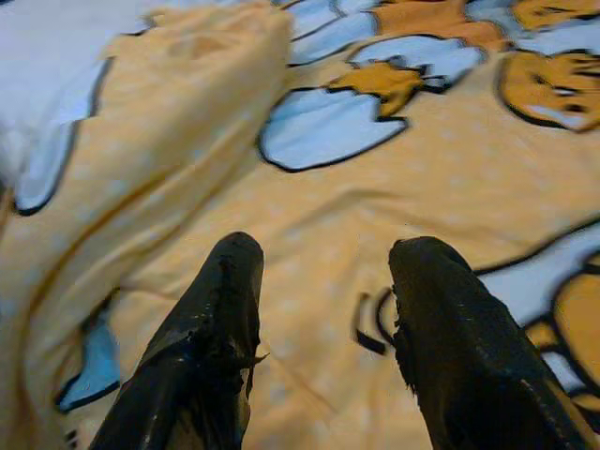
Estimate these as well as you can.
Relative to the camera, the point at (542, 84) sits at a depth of 321 mm.
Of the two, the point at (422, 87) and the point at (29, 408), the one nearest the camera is the point at (29, 408).
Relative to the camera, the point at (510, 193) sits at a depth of 247 mm.
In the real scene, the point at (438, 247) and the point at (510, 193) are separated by 192 mm, point to point.
